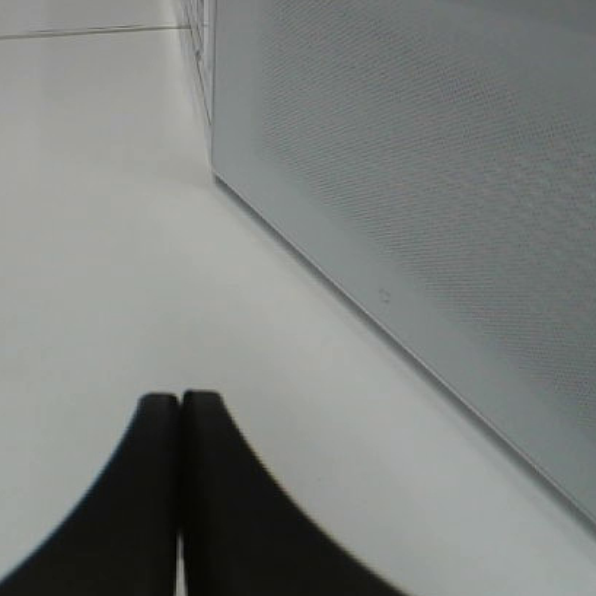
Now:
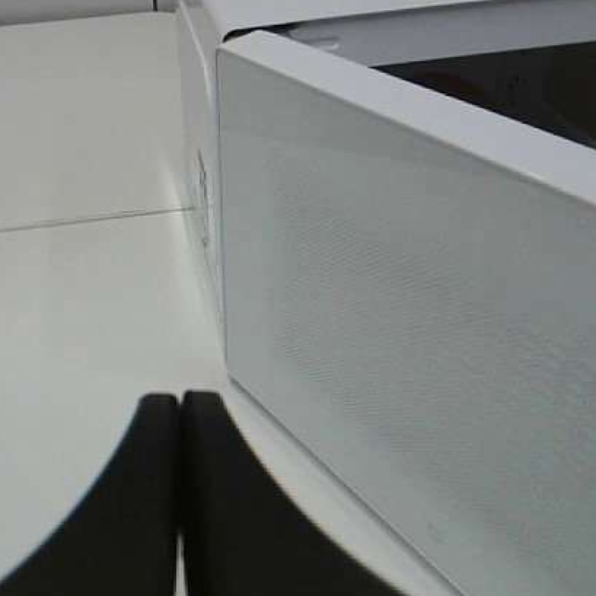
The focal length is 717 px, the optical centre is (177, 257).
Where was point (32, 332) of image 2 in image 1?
[28, 133]
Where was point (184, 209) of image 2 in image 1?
[179, 26]
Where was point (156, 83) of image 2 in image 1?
out of view
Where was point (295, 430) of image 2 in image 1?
[271, 221]
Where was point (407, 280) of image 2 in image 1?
[383, 53]
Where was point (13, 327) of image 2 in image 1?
[10, 126]
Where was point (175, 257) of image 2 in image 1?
[169, 71]
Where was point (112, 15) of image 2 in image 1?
out of view
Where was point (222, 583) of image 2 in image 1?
on the gripper
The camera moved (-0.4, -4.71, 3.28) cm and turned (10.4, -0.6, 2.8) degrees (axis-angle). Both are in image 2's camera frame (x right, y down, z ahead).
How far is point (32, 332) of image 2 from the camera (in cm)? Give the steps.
Same point in image 1: (28, 133)
Lens distortion: small
With the camera's turn undone = (28, 133) rotated by (-10.4, 0.6, -2.8) degrees = (35, 272)
Parallax in y = 272 − 332 = -60 px
Pixels from centre = 272 − 257 = 15 px
Depth = (focal length × move down − pixels from centre × move ahead) ÷ parallax = (717 × (-4.71) − 15 × 3.28) ÷ (-60) = (-3377.07 − 49.2) ÷ (-60) = -3426.27 ÷ (-60) = 57.1 cm
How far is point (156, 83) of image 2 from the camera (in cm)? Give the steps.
Same point in image 1: out of view, so can't triangulate
Estimated depth ≈ 93.0 cm
